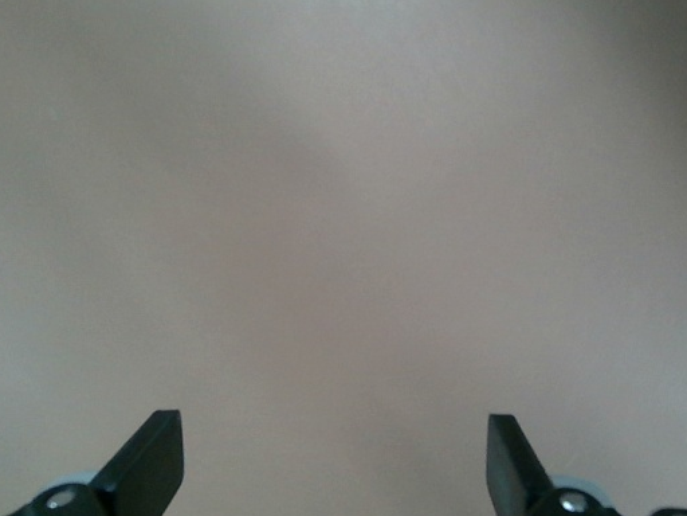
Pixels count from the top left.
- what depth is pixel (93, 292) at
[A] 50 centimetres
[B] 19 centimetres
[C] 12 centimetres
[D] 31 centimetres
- A
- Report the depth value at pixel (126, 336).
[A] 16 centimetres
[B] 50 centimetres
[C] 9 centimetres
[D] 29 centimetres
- B
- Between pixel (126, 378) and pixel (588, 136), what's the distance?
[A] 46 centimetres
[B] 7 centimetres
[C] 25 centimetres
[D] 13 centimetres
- A
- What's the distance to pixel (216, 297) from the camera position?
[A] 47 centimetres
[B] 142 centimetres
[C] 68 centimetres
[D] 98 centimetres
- A
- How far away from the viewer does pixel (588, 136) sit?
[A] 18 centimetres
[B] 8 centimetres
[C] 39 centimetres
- C
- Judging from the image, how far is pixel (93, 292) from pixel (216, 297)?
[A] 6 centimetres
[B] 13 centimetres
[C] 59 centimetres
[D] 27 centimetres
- B
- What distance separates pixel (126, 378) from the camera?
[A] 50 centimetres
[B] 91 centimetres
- A
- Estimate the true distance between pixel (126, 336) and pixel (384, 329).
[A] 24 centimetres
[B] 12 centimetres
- A
